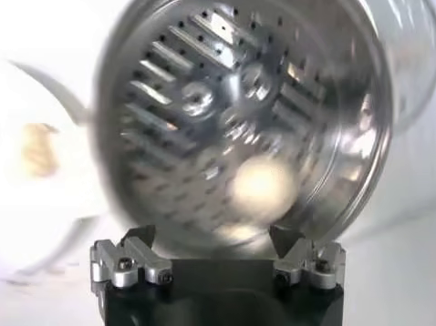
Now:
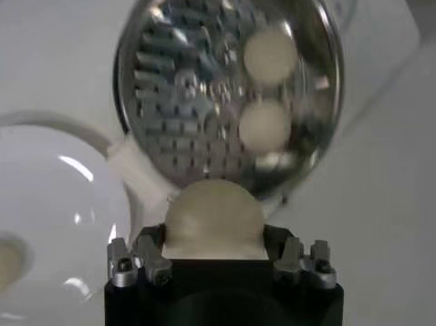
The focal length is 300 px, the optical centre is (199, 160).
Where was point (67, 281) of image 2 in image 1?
hidden
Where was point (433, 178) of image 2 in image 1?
out of view
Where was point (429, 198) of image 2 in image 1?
out of view
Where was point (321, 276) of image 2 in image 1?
on the gripper
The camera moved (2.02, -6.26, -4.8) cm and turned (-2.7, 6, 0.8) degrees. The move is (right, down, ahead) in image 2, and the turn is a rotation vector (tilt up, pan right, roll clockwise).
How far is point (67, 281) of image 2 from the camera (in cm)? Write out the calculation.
Same point in image 1: hidden, so can't triangulate
Depth ≈ 50.9 cm
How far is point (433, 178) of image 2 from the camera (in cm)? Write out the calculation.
Same point in image 1: out of view, so can't triangulate
Depth ≈ 50.8 cm
